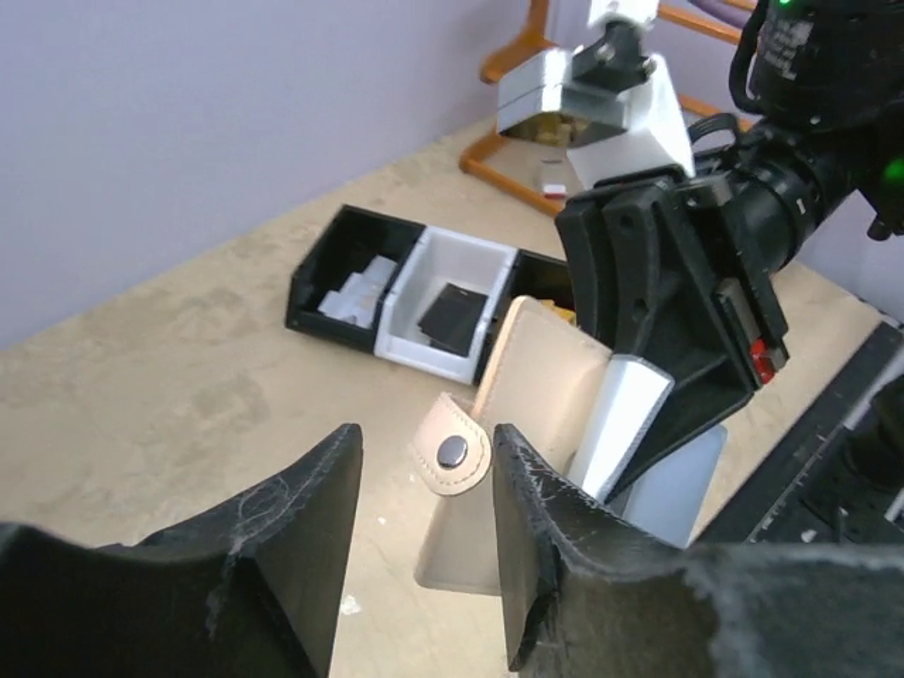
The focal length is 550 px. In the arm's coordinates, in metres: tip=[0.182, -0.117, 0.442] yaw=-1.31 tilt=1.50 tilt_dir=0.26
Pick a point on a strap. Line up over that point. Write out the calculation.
Strap: pixel (449, 448)
Where the gripper would land: (430, 478)
Offset right in the picture ~ 0.006 m
Offset up in the picture ~ 0.008 m
Picture right, in the arm's axes = (cos(yaw), sin(yaw)) = (cos(-1.31), sin(-1.31)) = (0.258, -0.966)
Picture up, in the arm's axes = (-sin(yaw), cos(yaw)) = (0.966, 0.258)
Move = offset right * picture right + offset up * picture up = 0.006 * (0.258, -0.966) + 0.008 * (0.966, 0.258) = (0.009, -0.004) m
Goal = tip + move = (0.182, -0.117) + (0.009, -0.004) = (0.191, -0.121) m
Length of the move = sqrt(0.009**2 + (-0.004)**2) = 0.010 m
Lined up before the move (within 0.02 m)? 0.010 < 0.02, so yes
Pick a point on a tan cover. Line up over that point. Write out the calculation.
Tan cover: pixel (544, 367)
Where the gripper would land: (430, 478)
Offset right in the picture ~ 0.039 m
Offset up in the picture ~ 0.042 m
Picture right, in the arm's axes = (cos(yaw), sin(yaw)) = (cos(-1.31), sin(-1.31)) = (0.258, -0.966)
Picture up, in the arm's axes = (-sin(yaw), cos(yaw)) = (0.966, 0.258)
Move = offset right * picture right + offset up * picture up = 0.039 * (0.258, -0.966) + 0.042 * (0.966, 0.258) = (0.051, -0.027) m
Goal = tip + move = (0.182, -0.117) + (0.051, -0.027) = (0.233, -0.144) m
Length of the move = sqrt(0.051**2 + (-0.027)**2) = 0.058 m
Lined up before the move (within 0.02 m)? 0.058 >= 0.02, so no
